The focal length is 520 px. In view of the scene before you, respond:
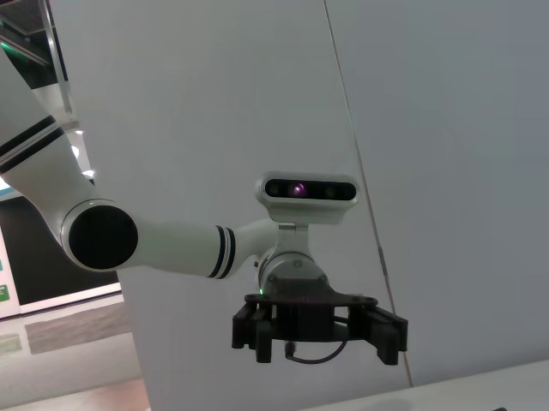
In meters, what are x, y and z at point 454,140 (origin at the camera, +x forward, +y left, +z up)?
(0.736, -0.245, 0.093)

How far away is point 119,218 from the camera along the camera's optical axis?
0.468 metres

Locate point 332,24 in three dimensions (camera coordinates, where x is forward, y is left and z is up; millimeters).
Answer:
(731, -73, 255)

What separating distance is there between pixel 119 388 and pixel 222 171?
9.403 ft

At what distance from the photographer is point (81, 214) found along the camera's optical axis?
459mm

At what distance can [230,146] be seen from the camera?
0.755 m

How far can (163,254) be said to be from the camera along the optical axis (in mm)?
505

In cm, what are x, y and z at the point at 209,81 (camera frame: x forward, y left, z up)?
(74.8, 10.2, 18.0)

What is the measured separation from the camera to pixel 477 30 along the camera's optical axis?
0.720 meters

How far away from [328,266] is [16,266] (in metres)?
4.153

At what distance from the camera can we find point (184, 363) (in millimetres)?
793

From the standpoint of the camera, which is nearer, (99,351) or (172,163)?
(172,163)

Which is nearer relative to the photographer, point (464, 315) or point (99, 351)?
point (464, 315)

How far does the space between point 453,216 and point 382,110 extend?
183 millimetres

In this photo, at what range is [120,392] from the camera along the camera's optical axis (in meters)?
3.125

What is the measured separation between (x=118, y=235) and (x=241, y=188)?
30.9 centimetres

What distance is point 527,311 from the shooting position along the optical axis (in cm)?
75.0

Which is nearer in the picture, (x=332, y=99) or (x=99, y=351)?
(x=332, y=99)

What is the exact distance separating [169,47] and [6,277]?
415.8 centimetres

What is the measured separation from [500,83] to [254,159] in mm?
358

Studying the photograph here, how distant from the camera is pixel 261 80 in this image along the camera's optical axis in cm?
74.3
